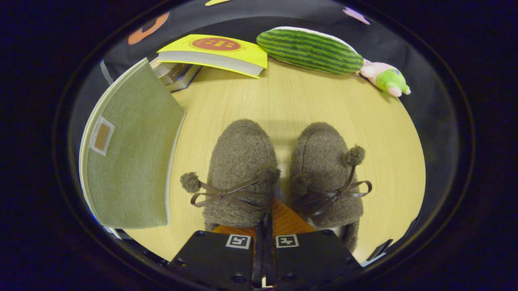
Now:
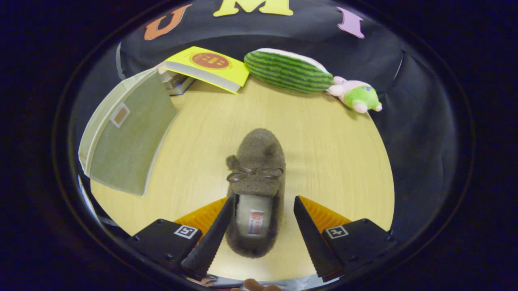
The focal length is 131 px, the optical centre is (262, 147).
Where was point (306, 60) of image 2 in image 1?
[336, 39]
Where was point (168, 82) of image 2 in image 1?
[166, 76]
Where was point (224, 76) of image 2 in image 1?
[240, 58]
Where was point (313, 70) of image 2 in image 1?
[347, 49]
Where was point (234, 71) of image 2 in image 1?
[249, 52]
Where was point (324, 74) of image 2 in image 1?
[356, 54]
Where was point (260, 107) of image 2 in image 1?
[296, 93]
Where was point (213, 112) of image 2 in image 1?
[236, 105]
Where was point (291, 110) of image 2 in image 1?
[332, 95]
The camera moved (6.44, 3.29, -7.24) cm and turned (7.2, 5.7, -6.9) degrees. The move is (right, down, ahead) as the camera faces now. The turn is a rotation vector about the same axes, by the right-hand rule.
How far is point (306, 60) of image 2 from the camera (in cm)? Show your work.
Match in image 1: (336, 39)
Lens distortion: too large to triangulate
Depth ≈ 27.0 cm
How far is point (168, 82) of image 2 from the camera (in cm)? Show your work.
Match in image 1: (166, 76)
Lens distortion: too large to triangulate
Depth ≈ 27.5 cm
